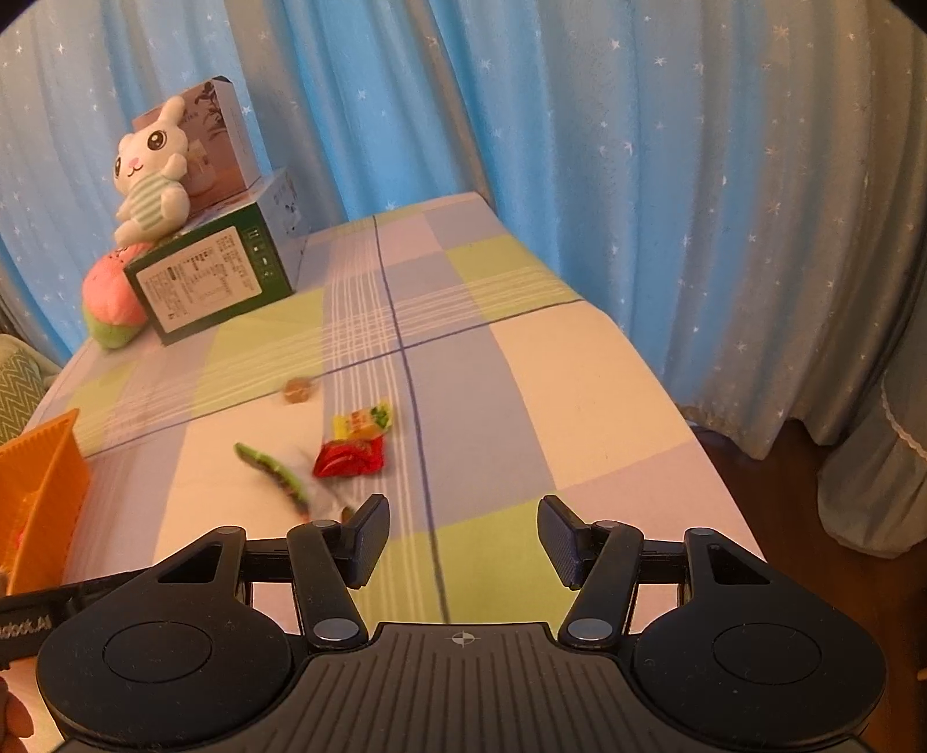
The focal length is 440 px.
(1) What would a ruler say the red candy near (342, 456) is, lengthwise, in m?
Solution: It's about 0.046m long.
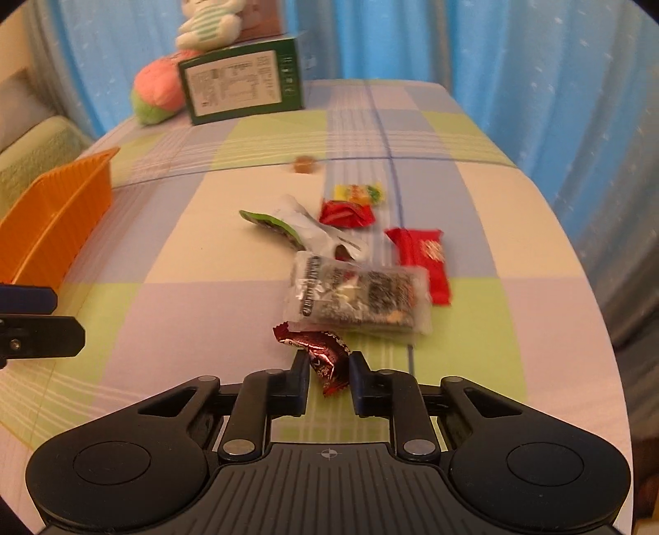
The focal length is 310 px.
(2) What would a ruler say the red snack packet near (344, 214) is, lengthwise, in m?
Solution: It's about 0.045m long.
